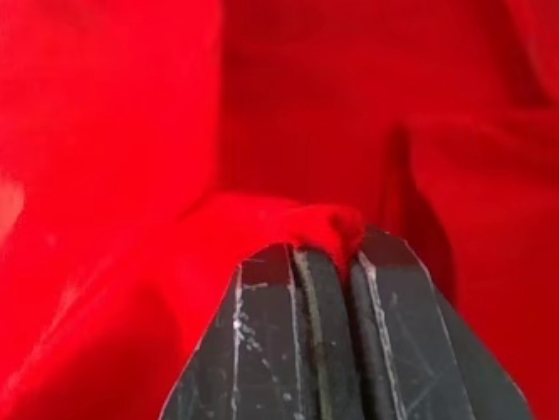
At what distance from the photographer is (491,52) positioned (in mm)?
172

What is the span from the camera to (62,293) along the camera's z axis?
0.420ft

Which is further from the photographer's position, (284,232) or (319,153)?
(319,153)

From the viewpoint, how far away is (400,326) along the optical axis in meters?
0.067

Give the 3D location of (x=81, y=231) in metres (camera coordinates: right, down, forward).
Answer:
(-0.041, 0.004, 0.136)

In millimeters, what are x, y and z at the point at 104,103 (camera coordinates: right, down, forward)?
(-42, -26, 159)

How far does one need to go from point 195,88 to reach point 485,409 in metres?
0.115

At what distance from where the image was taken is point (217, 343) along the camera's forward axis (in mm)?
67

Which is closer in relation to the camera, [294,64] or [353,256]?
[353,256]

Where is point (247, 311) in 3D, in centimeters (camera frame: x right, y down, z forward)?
(-0.3, 1.1, 7.0)

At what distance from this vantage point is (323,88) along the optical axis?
16.4 centimetres

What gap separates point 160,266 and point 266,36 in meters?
0.077

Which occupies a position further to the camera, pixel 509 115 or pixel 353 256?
pixel 509 115

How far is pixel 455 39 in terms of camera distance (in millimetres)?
176

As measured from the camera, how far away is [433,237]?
0.454 feet

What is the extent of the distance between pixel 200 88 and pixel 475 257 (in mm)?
74

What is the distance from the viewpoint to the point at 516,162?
150 millimetres

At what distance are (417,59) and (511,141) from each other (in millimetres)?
35

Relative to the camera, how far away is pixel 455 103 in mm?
163

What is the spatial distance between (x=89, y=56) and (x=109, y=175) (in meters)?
0.041

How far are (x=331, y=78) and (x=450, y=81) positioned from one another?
0.030 metres
